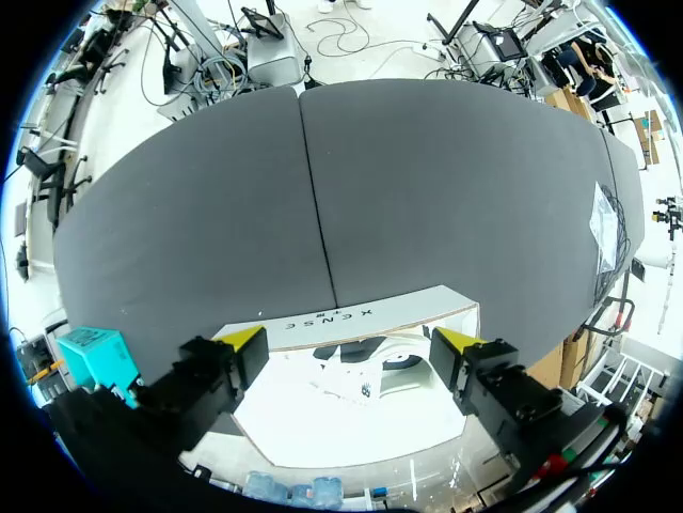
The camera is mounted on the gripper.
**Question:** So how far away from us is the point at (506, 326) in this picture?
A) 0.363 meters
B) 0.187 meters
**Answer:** A

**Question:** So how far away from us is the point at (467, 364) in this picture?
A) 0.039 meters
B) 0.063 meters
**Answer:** B

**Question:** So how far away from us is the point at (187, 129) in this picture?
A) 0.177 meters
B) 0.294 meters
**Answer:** B

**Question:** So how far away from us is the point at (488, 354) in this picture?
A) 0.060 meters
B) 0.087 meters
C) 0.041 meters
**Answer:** A

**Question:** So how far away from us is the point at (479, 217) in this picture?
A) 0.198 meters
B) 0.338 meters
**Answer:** B

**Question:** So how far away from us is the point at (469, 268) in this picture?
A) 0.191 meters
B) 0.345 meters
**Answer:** B

